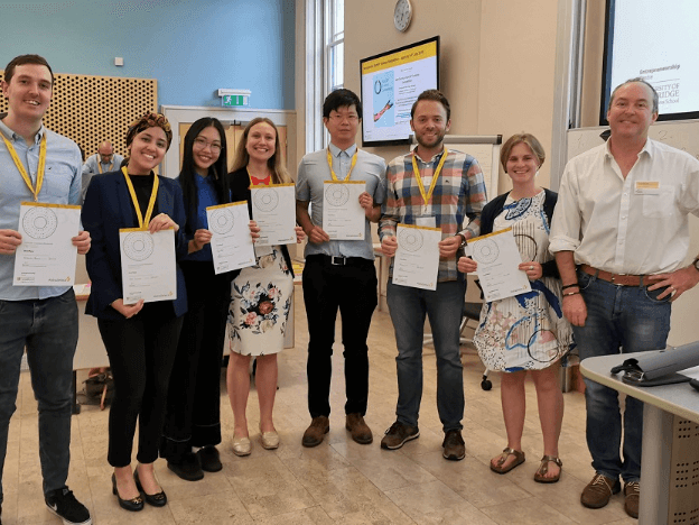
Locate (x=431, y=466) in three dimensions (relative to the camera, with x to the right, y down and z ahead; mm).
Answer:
(378, 933, 3132)

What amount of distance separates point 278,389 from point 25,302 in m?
2.24

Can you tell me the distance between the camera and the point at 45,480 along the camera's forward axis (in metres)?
2.58

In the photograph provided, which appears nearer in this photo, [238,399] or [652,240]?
[652,240]

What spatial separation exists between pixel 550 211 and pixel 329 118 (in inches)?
42.6

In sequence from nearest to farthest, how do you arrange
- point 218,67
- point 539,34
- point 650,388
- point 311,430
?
point 650,388
point 311,430
point 539,34
point 218,67

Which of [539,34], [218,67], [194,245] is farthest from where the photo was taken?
[218,67]

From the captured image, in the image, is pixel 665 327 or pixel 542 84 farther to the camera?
pixel 542 84

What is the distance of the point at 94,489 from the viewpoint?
2.87m

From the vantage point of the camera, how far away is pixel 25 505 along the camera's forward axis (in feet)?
8.85

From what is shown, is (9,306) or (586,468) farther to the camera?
(586,468)

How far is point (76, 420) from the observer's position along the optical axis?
148 inches

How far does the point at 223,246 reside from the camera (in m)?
2.81

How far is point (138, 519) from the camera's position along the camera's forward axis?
2.60 m

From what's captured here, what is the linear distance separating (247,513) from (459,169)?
1.70 meters

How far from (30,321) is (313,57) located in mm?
7693

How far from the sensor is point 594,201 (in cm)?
258

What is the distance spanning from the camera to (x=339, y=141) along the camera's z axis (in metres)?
3.19

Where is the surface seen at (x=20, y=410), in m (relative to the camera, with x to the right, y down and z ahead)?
(-1.88, 0.84, 3.88)

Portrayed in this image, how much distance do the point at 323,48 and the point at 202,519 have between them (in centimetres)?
772

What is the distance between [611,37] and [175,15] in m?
6.37

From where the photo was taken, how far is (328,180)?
318 cm

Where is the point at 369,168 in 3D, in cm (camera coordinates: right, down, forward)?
(9, -45, 324)
